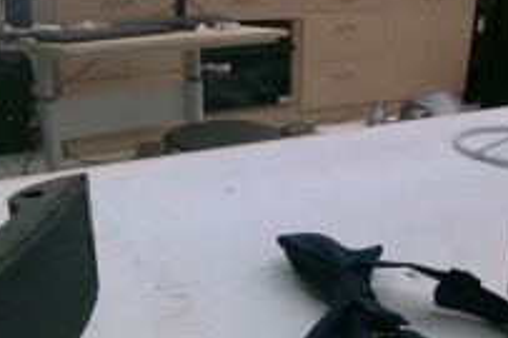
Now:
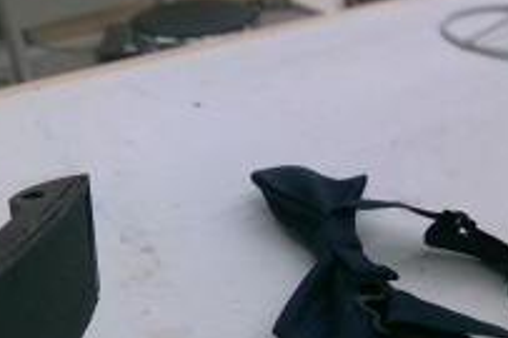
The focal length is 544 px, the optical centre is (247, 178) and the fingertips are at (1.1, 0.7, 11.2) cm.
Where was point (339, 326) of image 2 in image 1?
out of view
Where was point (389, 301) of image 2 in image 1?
out of view
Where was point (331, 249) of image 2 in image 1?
[348, 295]
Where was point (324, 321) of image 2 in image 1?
out of view
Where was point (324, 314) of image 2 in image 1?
out of view
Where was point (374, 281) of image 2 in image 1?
[386, 322]
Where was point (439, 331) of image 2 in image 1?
out of view
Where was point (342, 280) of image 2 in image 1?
[357, 320]
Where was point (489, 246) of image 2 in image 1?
[492, 304]
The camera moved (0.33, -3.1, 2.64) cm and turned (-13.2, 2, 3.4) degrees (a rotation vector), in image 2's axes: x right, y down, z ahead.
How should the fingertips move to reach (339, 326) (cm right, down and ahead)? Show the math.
Match in image 1: out of view, so can't triangulate
Depth ≈ 17.1 cm
Right of the camera = (x − centre x) × depth ÷ focal length = (339 − 247) × 17.1 ÷ 544 = 2.9 cm
Down from the camera = (y − centre y) × depth ÷ focal length = (326 − 178) × 17.1 ÷ 544 = 4.7 cm
From the fingertips = (right, down, depth) − fingertips = (2.9, 4.7, 17.1) − (1.1, 0.7, 11.2) = (1.8, 4.0, 5.9) cm
Would the fingertips close on that exact spot? no
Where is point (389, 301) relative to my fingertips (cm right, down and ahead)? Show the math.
Match in image 1: out of view, so can't triangulate
Depth ≈ 17.2 cm
Right of the camera = (x − centre x) × depth ÷ focal length = (389 − 247) × 17.2 ÷ 544 = 4.5 cm
Down from the camera = (y − centre y) × depth ÷ focal length = (301 − 178) × 17.2 ÷ 544 = 3.9 cm
From the fingertips = (right, down, depth) − fingertips = (4.5, 3.9, 17.2) − (1.1, 0.7, 11.2) = (3.4, 3.2, 6.0) cm
Would the fingertips close on that exact spot? no
